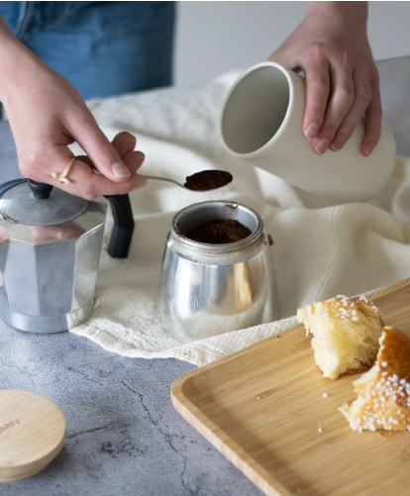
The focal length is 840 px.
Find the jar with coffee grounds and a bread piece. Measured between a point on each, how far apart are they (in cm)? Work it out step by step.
Jar with coffee grounds: at (216, 271), depth ≈ 58.3 cm
Bread piece: at (343, 334), depth ≈ 56.3 cm
Gap across the image ≈ 9.4 cm
Depth gap = 58.3 - 56.3 = 2.0 cm
Straight-line distance = √(gap across the image² + depth gap²) = √(9.4² + 2.0²) = 9.6 cm
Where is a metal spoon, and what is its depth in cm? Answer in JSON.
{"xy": [182, 185], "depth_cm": 63.5}
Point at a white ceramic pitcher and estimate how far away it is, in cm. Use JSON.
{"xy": [287, 144], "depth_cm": 63.0}
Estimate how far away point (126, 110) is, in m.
0.849
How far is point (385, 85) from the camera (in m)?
0.856
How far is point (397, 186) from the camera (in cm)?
78.8
